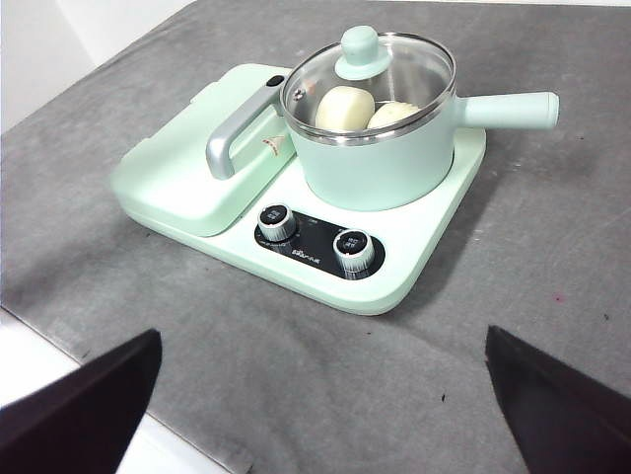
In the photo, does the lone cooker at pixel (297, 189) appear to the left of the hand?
Yes
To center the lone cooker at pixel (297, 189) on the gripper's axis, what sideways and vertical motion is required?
To line the gripper up with the lone cooker at pixel (297, 189) in its own frame, it should move 2.7 centimeters left and 5.0 centimeters down.
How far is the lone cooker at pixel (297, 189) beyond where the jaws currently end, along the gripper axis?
The lone cooker at pixel (297, 189) is 34.5 centimeters ahead.
